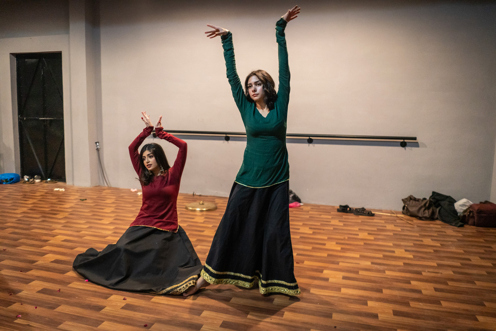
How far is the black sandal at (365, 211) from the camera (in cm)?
492.6
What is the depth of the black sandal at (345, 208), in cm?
508.6
